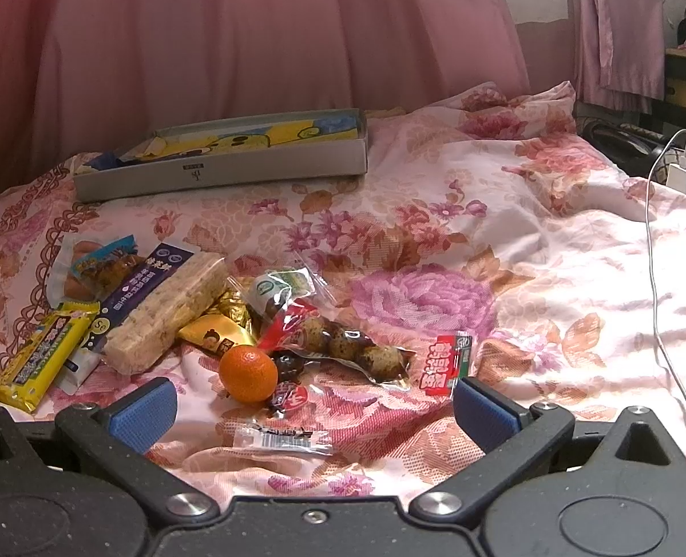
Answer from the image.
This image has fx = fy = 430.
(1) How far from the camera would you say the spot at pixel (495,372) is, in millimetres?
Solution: 270 mm from the camera.
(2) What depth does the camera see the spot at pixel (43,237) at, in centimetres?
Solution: Looks like 37.0 cm.
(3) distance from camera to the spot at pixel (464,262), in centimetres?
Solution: It's roughly 40.2 cm from the lens.
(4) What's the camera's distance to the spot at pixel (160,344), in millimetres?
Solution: Depth: 289 mm.
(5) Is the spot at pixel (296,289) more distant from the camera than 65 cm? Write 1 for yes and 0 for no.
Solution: 0
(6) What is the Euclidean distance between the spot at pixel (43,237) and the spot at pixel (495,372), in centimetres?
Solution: Approximately 44.3 cm.
